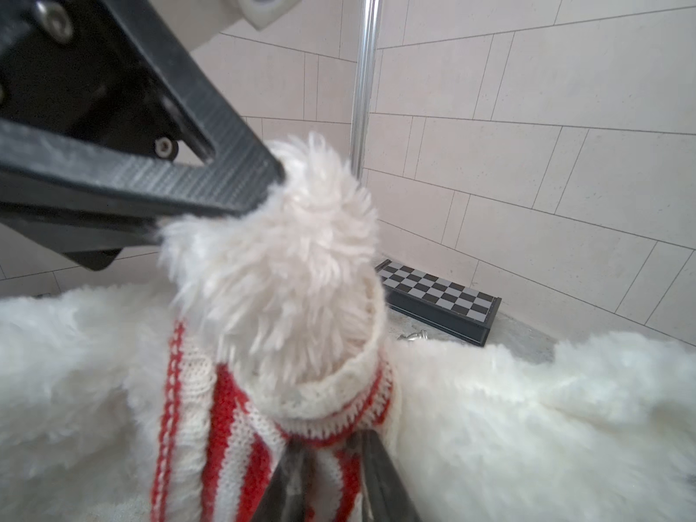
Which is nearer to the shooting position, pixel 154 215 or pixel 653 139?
pixel 154 215

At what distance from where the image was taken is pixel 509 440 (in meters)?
0.093

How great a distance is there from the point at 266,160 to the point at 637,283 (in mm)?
642

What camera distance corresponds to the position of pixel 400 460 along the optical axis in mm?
96

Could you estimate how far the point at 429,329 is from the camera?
0.540m

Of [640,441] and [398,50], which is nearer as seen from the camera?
[640,441]

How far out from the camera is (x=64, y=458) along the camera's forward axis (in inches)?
2.80

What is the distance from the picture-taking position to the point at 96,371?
7.0cm

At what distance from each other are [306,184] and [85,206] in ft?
0.169

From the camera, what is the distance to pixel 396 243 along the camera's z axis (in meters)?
0.839

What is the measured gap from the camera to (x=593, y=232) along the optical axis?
52.5 centimetres

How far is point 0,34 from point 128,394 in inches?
3.15

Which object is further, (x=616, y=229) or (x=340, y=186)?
(x=616, y=229)

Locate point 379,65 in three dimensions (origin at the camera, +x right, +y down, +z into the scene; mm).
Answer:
(73, -457, 780)

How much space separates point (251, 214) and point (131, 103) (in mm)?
65

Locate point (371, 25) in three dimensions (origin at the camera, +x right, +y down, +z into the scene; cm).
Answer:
(5.3, -53.1, 75.4)

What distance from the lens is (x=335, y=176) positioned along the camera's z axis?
0.066m
